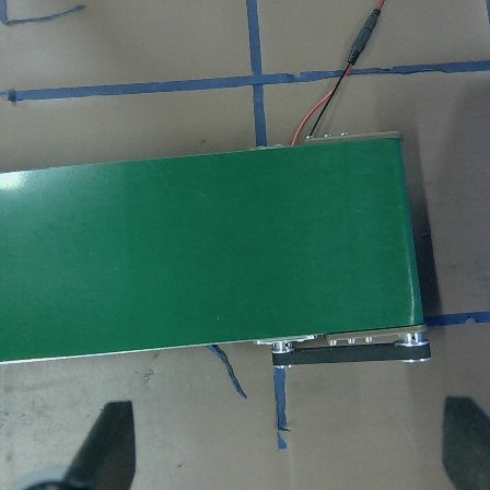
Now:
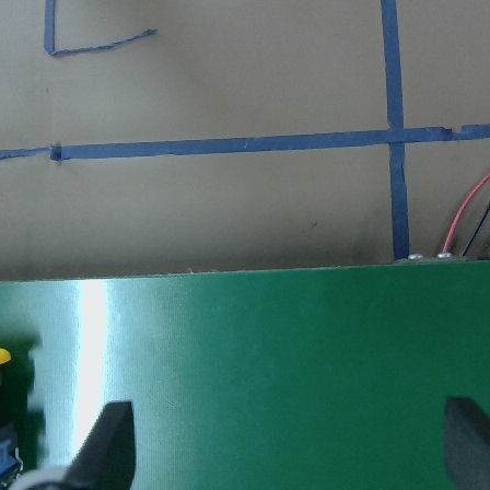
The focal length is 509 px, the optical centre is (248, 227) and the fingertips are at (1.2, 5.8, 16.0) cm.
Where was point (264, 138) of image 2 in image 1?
[166, 82]
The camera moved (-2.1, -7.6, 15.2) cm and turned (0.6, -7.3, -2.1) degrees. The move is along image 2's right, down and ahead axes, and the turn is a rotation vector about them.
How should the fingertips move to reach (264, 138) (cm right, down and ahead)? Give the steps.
Same point in image 1: (166, 82)
Lens distortion: small
Without the rotation = (166, 82) rotated by (-0.6, 7.3, 2.1) degrees = (237, 88)
Shift in y = 88 − 138 = -50 px
Pixels from centre = 88 − 227 = -139 px
Depth = (focal length × move down − pixels from centre × move ahead) / shift = (509 × (-7.6) − (-139) × 15.2) / (-50) = (-3868.4 − (-2112.8)) / (-50) = -1755.6 / (-50) = 35.1 cm
Right of the camera = (x − centre x) × depth / focal length = (264 − 248) × 35.1 / 509 = 1.1 cm
Down from the camera = (y − centre y) × depth / focal length = (138 − 227) × 35.1 / 509 = -6.1 cm
From the fingertips = (right, down, depth) − fingertips = (1.1, -6.1, 35.1) − (1.2, 5.8, 16.0) = (-0.1, -11.9, 19.1) cm
Between the fingers? no
